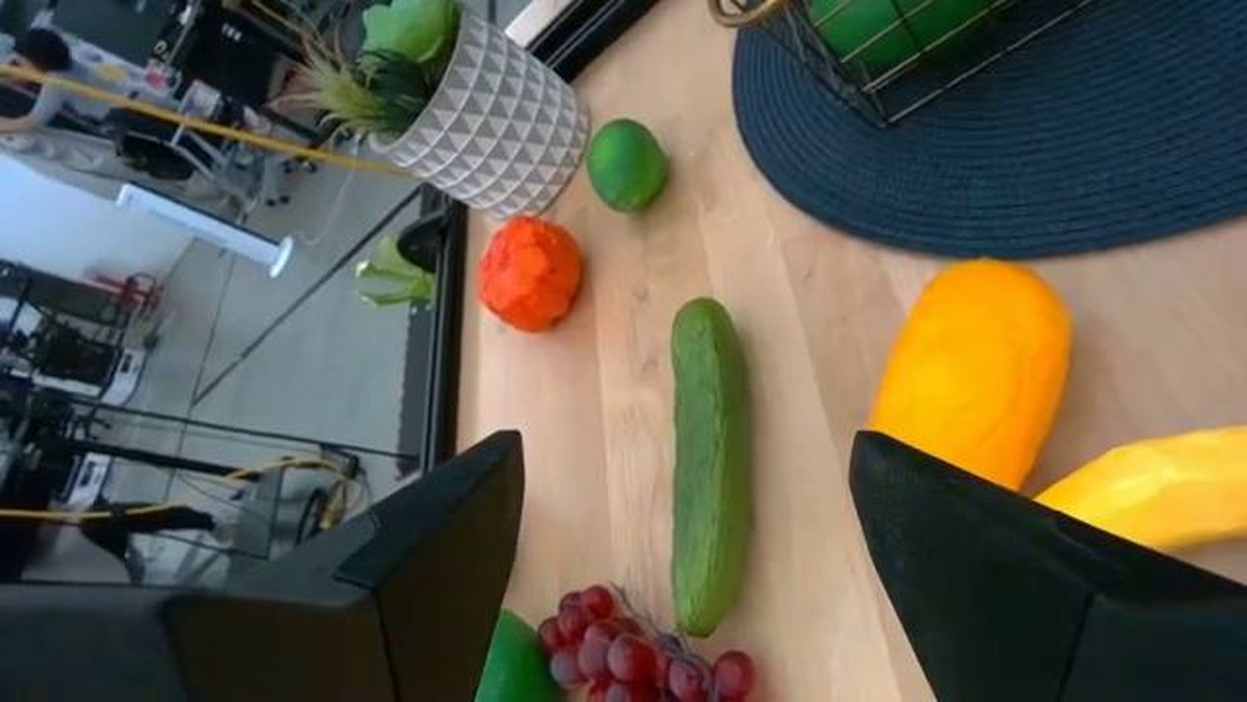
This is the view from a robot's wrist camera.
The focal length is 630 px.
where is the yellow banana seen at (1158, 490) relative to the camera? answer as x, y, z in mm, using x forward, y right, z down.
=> 181, 153, 39
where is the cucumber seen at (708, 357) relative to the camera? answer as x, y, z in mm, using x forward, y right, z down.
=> 310, 39, 0
